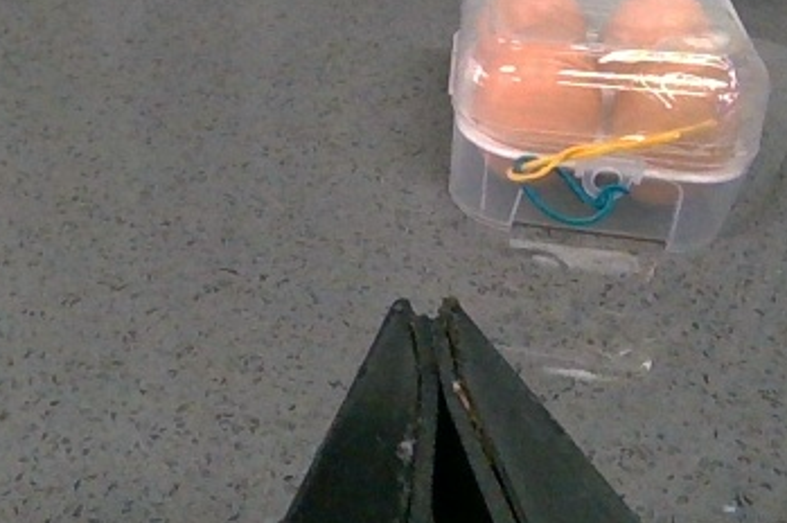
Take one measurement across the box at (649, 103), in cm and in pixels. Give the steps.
True size ≈ 10.0 cm
Edge pixels: (449, 81), (763, 116)
Size in the image = √((763 - 449)² + (116 - 81)²) = 316 px
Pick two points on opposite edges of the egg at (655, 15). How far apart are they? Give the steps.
True size ≈ 3.1 cm
Edge pixels: (614, 15), (706, 15)
Size in the image = 706 - 614 = 92 px
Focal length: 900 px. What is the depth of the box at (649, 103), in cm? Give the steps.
Distance from the camera = focal length · true size / size in the image = 900 · 10.0 / 316 = 28.5 cm
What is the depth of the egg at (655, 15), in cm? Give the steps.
Distance from the camera = focal length · true size / size in the image = 900 · 3.1 / 92 = 30.3 cm
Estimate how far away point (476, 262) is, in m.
0.293
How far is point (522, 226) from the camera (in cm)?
31.0
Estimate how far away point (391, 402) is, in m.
0.080
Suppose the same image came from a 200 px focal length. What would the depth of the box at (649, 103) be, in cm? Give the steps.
Distance from the camera = focal length · true size / size in the image = 200 · 10.0 / 316 = 6.3 cm
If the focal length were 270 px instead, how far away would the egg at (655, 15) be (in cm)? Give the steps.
Distance from the camera = focal length · true size / size in the image = 270 · 3.1 / 92 = 9.1 cm
